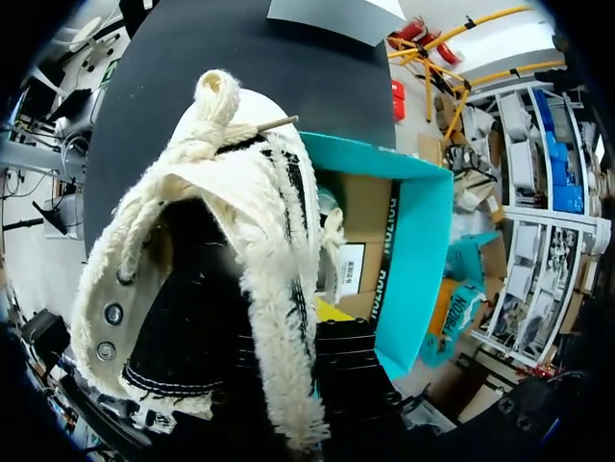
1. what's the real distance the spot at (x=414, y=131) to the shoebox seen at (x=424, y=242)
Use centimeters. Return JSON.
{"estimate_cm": 144}
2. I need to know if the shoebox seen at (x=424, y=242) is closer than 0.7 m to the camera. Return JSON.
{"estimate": true}
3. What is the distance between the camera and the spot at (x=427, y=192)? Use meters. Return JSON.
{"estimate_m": 0.32}
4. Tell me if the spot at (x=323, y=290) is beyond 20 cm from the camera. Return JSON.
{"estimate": true}
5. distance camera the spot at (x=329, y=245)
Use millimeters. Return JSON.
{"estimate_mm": 289}
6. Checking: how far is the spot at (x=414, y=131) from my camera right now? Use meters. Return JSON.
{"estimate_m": 1.34}
